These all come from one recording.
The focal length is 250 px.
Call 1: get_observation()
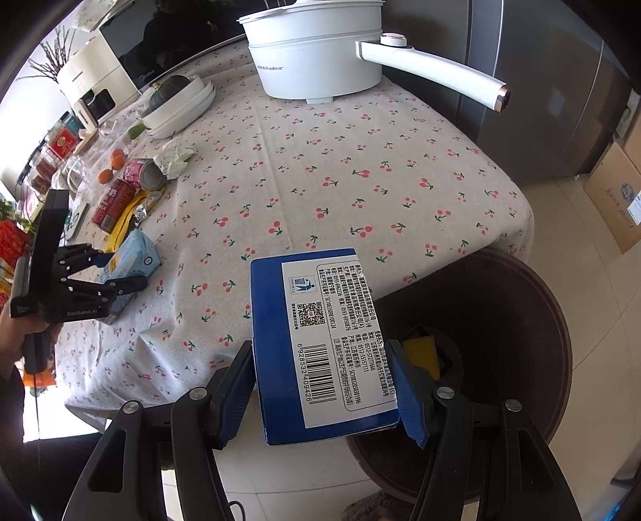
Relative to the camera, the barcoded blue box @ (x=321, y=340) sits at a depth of ten centimetres.
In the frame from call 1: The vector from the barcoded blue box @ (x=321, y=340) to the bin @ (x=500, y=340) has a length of thirty-two centimetres.
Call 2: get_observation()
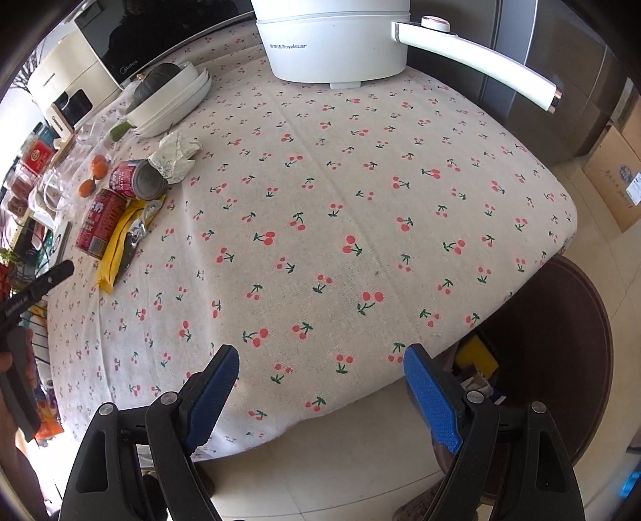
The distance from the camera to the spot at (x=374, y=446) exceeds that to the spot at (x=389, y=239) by twenty-two centimetres.
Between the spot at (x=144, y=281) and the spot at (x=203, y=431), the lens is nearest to the spot at (x=203, y=431).
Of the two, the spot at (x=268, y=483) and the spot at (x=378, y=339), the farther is the spot at (x=268, y=483).
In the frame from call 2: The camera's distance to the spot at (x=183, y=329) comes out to eighteen centimetres.
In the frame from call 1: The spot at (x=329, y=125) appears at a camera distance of twenty-eight centimetres.
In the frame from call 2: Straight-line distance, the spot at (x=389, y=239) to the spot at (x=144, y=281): twenty-four centimetres.
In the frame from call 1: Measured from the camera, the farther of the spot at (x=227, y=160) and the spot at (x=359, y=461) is the spot at (x=227, y=160).
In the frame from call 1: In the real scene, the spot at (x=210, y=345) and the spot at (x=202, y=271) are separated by seven centimetres, point to point.
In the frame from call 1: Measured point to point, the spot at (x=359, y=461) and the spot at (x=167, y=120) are fifty-eight centimetres apart.
